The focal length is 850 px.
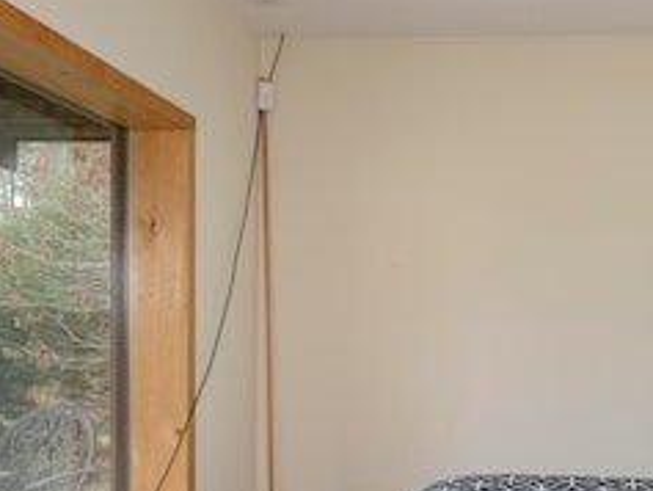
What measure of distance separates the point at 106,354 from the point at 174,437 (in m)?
0.36

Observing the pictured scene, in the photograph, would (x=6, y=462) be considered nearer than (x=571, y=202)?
Yes

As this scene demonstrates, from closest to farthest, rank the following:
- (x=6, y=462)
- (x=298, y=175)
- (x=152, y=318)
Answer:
(x=6, y=462) < (x=152, y=318) < (x=298, y=175)

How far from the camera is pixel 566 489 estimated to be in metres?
2.41

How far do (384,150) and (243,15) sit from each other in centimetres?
74

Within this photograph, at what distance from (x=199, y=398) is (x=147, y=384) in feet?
0.62

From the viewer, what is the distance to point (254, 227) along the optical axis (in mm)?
3728

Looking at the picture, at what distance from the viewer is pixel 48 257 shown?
9.14 ft

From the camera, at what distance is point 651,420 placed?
3259 millimetres

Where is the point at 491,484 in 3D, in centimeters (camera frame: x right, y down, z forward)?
(51, 74, 253)

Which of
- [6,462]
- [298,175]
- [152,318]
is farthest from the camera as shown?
[298,175]

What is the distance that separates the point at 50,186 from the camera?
2.84 m

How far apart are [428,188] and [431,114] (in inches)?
12.2

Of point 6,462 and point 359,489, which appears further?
point 359,489

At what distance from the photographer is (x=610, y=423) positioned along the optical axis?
3.31m

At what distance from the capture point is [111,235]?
313 centimetres

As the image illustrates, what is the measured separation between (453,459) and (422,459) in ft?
0.42

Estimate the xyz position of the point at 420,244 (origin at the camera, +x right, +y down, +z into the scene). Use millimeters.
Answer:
(405, -3, 3599)

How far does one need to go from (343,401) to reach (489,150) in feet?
3.99

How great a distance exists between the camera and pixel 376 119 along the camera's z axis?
146 inches

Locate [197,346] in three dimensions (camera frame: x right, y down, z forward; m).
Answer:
(-0.43, 0.37, 3.18)

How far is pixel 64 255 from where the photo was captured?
9.43 ft
